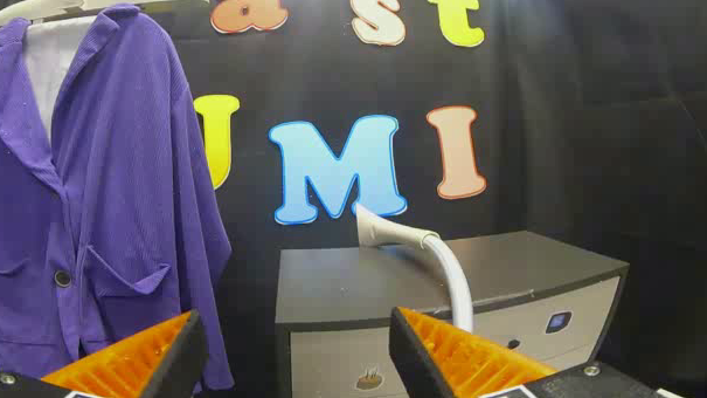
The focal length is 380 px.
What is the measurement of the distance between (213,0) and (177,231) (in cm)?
86.0

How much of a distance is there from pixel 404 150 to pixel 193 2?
0.703 metres

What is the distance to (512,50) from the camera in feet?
3.457

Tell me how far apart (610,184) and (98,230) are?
1044mm

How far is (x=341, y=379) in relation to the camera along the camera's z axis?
1.343 feet

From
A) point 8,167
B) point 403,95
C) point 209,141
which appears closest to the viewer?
point 8,167

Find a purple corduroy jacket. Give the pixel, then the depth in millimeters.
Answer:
(85, 197), 345 millimeters

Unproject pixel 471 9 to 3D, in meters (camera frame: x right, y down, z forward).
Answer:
(0.401, -0.664, 1.039)

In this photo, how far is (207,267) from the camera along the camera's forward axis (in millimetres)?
423

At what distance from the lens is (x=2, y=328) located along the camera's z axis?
30.5 cm

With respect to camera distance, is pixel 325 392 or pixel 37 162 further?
pixel 325 392

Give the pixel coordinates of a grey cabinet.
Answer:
(354, 281)

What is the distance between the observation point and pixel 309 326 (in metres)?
0.393

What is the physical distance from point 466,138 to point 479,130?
5.3 centimetres

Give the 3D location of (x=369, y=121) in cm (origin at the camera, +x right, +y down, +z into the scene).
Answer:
(4.6, -23.1, 98.5)

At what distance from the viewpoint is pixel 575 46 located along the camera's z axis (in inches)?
34.02

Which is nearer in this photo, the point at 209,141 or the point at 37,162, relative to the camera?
the point at 37,162

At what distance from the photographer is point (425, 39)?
3.337 feet

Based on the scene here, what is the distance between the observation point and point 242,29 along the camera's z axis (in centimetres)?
91.7
